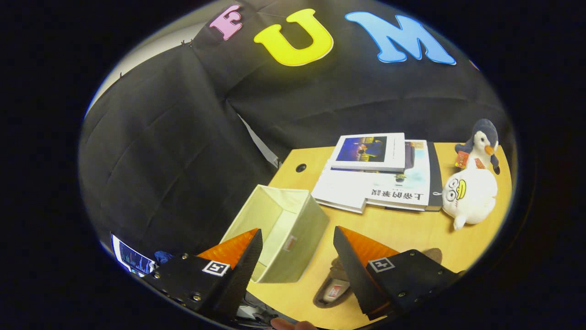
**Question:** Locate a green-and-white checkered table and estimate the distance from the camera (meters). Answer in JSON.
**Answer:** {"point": null, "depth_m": null}

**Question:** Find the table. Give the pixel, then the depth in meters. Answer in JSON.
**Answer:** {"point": [393, 231], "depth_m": 0.294}

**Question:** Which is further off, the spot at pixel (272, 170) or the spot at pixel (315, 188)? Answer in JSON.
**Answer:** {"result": "spot at pixel (272, 170)"}

